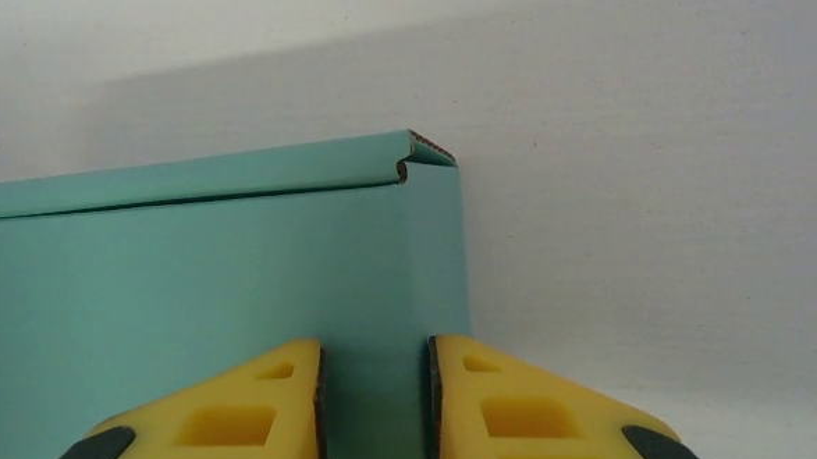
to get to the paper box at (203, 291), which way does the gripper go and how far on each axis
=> Left by 3.1 centimeters; up by 1.0 centimeters; forward by 0.9 centimeters.
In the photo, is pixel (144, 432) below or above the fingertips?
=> Below.
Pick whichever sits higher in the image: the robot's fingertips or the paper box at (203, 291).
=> The paper box at (203, 291).
